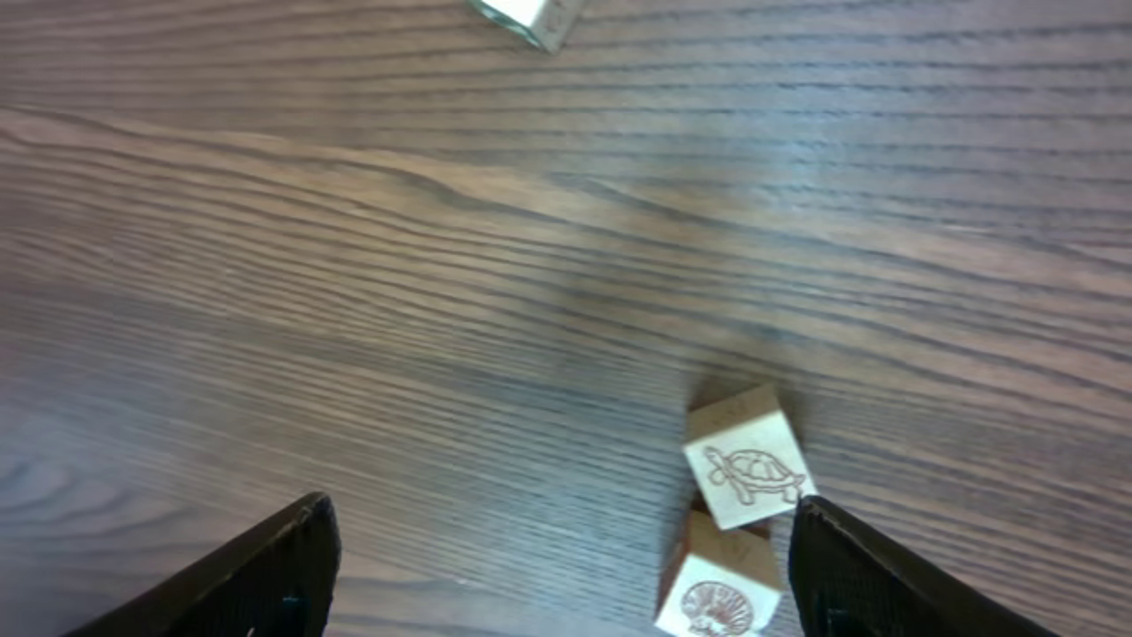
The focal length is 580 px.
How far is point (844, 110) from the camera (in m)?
0.17
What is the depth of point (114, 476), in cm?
26.3
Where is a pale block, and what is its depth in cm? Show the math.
Location: (740, 448)
Endpoints: (721, 401), (770, 515)
Apparent size = √((770 - 721)² + (515 - 401)²) = 124 px
Actual size ≈ 3.7 cm
Depth = focal length × actual size / apparent size = 580 × 3.7 / 124 = 17.3 cm
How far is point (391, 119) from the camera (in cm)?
20.5
